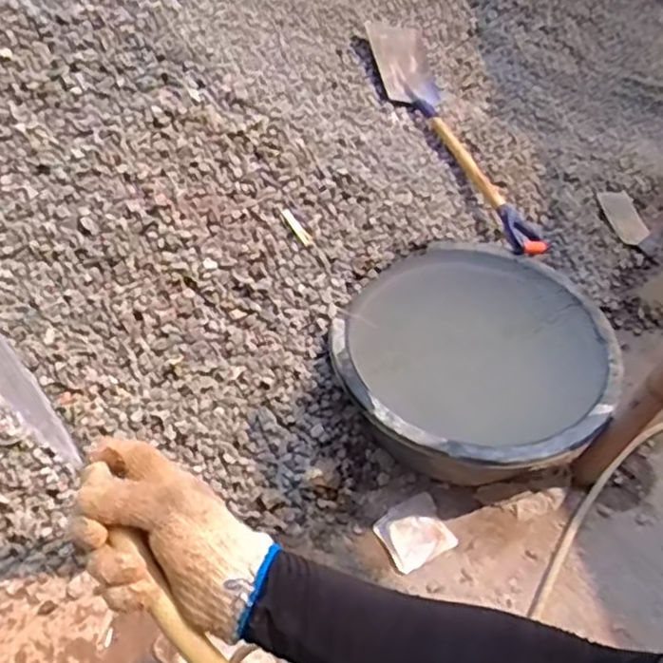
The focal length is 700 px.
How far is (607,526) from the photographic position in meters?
1.78

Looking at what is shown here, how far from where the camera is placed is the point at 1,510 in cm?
169.6

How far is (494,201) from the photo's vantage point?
89.04 inches

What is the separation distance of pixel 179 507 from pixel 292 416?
132.5 centimetres

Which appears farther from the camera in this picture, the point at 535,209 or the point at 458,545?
the point at 535,209

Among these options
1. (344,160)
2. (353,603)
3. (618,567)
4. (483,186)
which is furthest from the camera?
(483,186)

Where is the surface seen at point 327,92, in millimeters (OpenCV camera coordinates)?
(-14, -768, 2246)

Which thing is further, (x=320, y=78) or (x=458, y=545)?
(x=320, y=78)

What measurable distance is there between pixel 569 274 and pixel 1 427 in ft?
5.78

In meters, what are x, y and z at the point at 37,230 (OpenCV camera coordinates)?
(-0.722, -0.249, 1.716)

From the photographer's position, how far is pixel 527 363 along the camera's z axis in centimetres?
195.2

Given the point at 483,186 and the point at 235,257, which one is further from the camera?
the point at 483,186

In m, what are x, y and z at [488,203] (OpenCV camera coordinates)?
(0.508, -0.413, 2.257)

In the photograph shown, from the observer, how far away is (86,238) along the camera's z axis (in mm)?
1717

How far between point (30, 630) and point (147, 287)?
831 millimetres

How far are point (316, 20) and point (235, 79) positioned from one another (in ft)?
2.44

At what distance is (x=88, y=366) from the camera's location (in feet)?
5.62

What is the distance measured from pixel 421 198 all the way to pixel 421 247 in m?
0.20

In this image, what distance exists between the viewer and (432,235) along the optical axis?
2058 millimetres

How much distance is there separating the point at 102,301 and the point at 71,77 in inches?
22.20

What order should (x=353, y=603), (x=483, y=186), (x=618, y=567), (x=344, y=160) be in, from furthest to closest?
(x=483, y=186)
(x=344, y=160)
(x=618, y=567)
(x=353, y=603)

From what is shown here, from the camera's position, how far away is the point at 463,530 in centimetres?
175.4

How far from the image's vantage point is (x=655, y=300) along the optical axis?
7.906 ft
